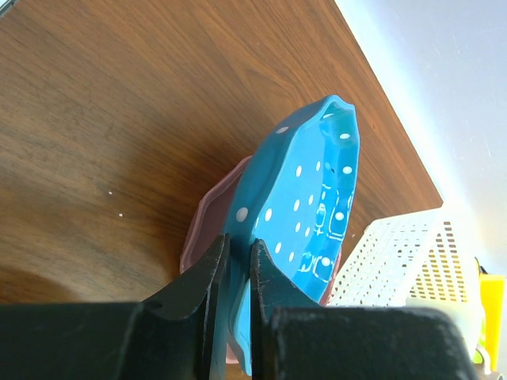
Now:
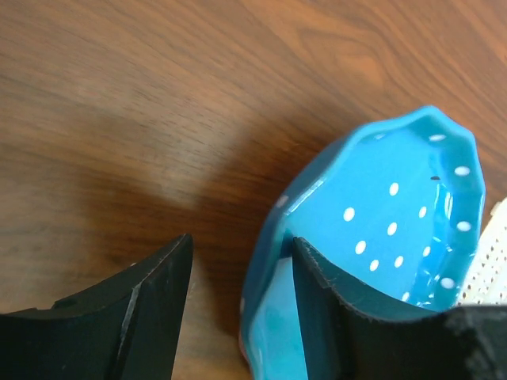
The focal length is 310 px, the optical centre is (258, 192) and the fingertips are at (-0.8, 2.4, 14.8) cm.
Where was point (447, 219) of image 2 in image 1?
[331, 211]
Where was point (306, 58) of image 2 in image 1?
[249, 88]
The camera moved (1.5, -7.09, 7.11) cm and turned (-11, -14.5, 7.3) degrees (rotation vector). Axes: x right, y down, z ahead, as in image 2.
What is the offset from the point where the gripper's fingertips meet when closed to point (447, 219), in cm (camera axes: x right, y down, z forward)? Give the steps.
Same point in image 1: (331, 211)
Lens distortion: small
Corrected for the turn = (331, 211) rotated by (11, 14.5, -7.3) degrees = (420, 134)
Parallax in y = 134 − 219 = -85 px
Pixels from centre = 134 − 192 = -58 px
Depth = (focal length × move down − pixels from centre × move ahead) ÷ parallax = (310 × (-7.09) − (-58) × 7.11) ÷ (-85) = (-2197.9 − (-412.38)) ÷ (-85) = -1785.52 ÷ (-85) = 21.0 cm
Right of the camera = (x − centre x) × depth ÷ focal length = (447 − 258) × 21.0 ÷ 310 = 12.8 cm
Down from the camera = (y − centre y) × depth ÷ focal length = (219 − 192) × 21.0 ÷ 310 = 1.8 cm
From the fingertips = (right, down, depth) − fingertips = (12.8, 1.8, 21.0) − (-0.8, 2.4, 14.8) = (13.6, -0.6, 6.2) cm
Is that point where the fingertips would close? no
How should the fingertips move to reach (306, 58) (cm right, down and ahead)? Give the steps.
Same point in image 1: (249, 88)
Lens distortion: small
Corrected for the turn = (249, 88) rotated by (11, 14.5, -7.3) degrees = (312, 10)
Parallax in y = 10 − 58 = -48 px
Pixels from centre = 10 − 192 = -182 px
Depth = (focal length × move down − pixels from centre × move ahead) ÷ parallax = (310 × (-7.09) − (-182) × 7.11) ÷ (-48) = (-2197.9 − (-1294.02)) ÷ (-48) = -903.88 ÷ (-48) = 18.8 cm
Right of the camera = (x − centre x) × depth ÷ focal length = (306 − 258) × 18.8 ÷ 310 = 2.9 cm
Down from the camera = (y − centre y) × depth ÷ focal length = (58 − 192) × 18.8 ÷ 310 = -8.1 cm
From the fingertips = (right, down, depth) − fingertips = (2.9, -8.1, 18.8) − (-0.8, 2.4, 14.8) = (3.7, -10.5, 4.0) cm
Is that point where the fingertips would close? no
